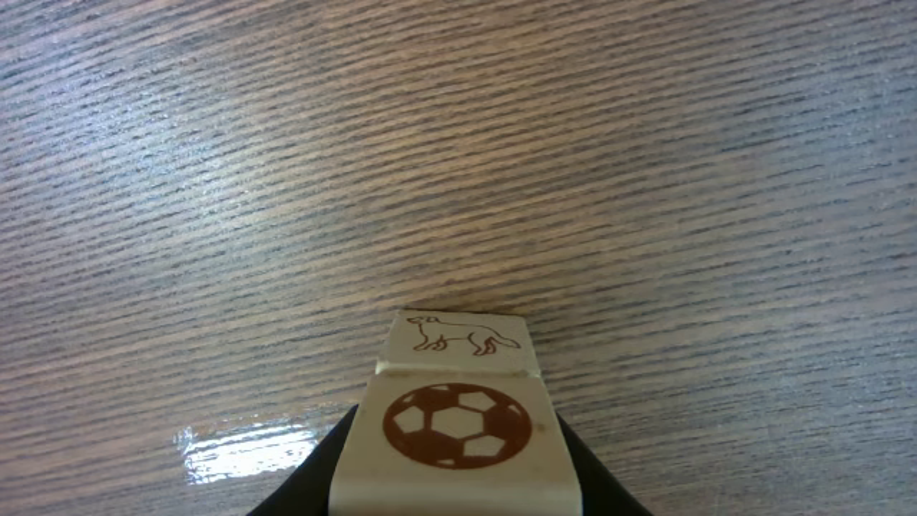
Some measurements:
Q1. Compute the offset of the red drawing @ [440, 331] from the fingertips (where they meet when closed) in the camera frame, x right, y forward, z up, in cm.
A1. (-0.3, 0.8, 1.8)

